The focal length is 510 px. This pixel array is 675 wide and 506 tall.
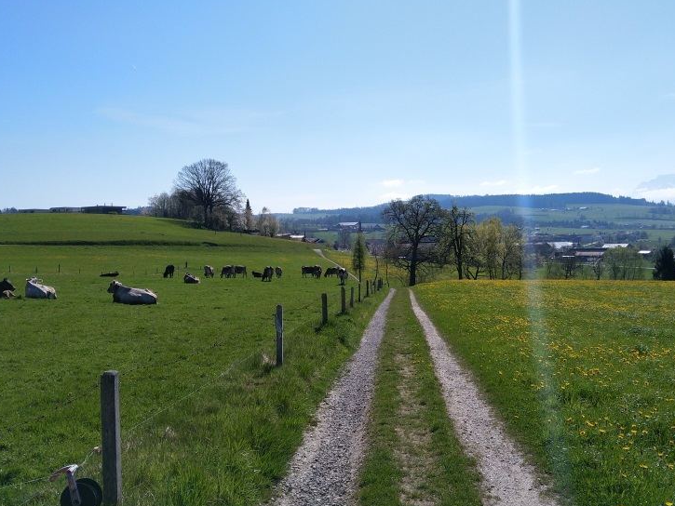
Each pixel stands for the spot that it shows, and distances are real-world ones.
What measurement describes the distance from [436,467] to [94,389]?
29.3 ft

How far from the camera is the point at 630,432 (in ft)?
27.3

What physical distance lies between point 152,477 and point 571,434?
664 centimetres

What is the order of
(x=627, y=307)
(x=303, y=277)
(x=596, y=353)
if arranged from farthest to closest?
(x=303, y=277) → (x=627, y=307) → (x=596, y=353)

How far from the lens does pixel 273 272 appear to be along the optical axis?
206 ft

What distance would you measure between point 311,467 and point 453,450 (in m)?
2.33

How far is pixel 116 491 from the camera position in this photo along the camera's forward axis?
605 centimetres

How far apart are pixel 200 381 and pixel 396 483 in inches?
296

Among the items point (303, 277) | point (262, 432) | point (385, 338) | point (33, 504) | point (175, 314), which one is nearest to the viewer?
point (33, 504)

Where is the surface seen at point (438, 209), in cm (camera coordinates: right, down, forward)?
(1459, -616, 7185)

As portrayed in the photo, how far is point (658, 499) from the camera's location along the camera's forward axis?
5985mm

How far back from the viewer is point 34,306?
89.8 ft

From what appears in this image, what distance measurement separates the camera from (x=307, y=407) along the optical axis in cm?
1078

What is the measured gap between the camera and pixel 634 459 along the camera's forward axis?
7.25m

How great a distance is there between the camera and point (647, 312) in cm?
2770

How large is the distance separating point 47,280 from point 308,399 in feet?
129

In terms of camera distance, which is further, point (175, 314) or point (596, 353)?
point (175, 314)

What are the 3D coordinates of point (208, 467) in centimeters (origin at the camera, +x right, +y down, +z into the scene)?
(-180, 301, 713)

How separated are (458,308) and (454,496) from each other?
2369cm

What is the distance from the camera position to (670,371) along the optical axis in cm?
1257

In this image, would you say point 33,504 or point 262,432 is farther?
point 262,432

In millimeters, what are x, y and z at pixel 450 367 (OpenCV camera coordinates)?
(3299, 3361, 14575)
